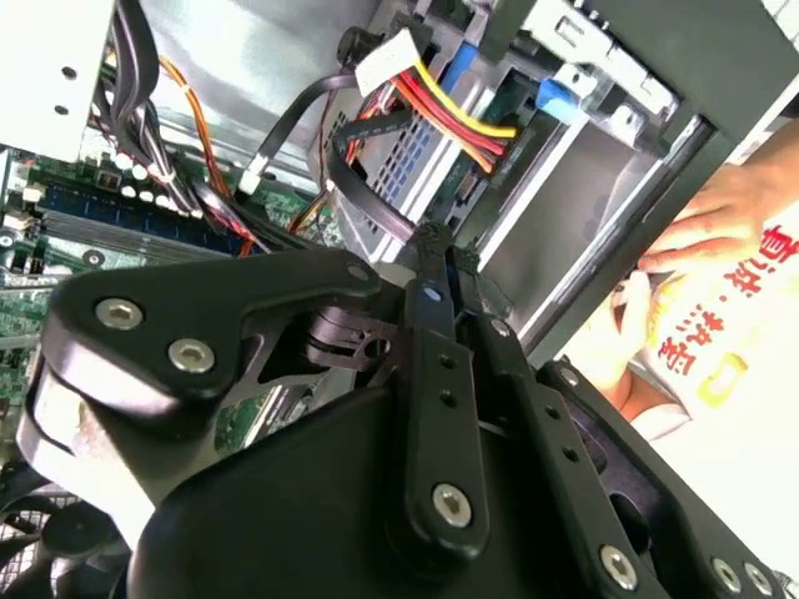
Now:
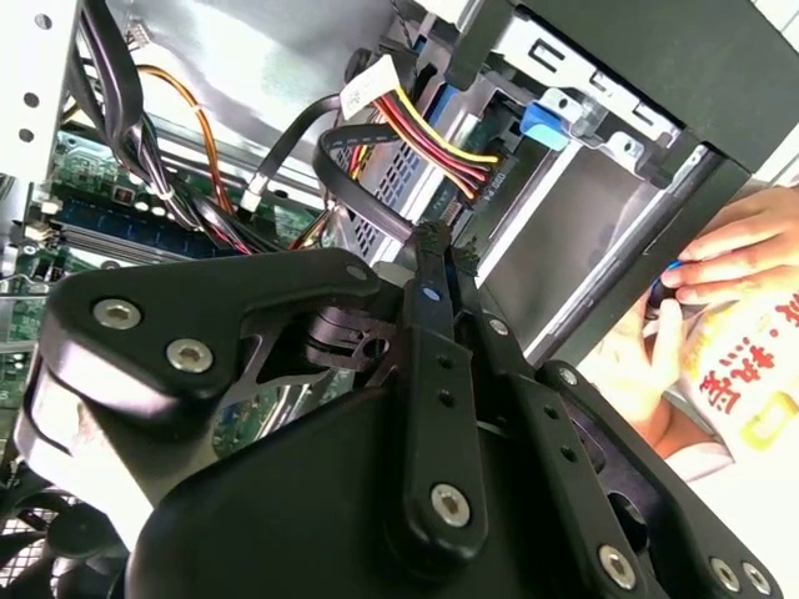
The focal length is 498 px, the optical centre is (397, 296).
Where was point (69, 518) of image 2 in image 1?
[64, 518]
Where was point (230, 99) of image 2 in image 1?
[216, 79]
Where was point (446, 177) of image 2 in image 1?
[463, 152]
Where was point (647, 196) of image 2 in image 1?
[641, 168]
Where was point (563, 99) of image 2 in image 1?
[576, 74]
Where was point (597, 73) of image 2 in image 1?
[612, 48]
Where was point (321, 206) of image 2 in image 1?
[313, 188]
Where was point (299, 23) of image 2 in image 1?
[287, 0]
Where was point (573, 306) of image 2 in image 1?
[576, 273]
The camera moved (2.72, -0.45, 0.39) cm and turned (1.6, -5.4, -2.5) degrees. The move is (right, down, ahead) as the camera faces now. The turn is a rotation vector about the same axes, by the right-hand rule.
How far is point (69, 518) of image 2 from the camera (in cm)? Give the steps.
Same point in image 1: (64, 518)
Lens distortion: small
Without the rotation = (64, 518) rotated by (-1.6, 5.4, 2.5) degrees = (116, 509)
Disparity in x = 116 - 69 = 47 px
Pixels from centre = 116 - 397 = -281 px
Depth = (focal length · move right - pixels from centre · move ahead) / disparity = (498 · 2.72 - (-281) · 0.39) / 47 = (1354.56 - (-109.59)) / 47 = 1464.15 / 47 = 31.2 cm
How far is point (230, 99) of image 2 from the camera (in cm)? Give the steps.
Same point in image 1: (216, 79)
Lens distortion: small
Without the rotation = (216, 79) rotated by (-1.6, 5.4, 2.5) degrees = (278, 95)
Disparity in x = 278 - 230 = 48 px
Pixels from centre = 278 - 397 = -119 px
Depth = (focal length · move right - pixels from centre · move ahead) / disparity = (498 · 2.72 - (-119) · 0.39) / 48 = (1354.56 - (-46.41)) / 48 = 1400.97 / 48 = 29.2 cm
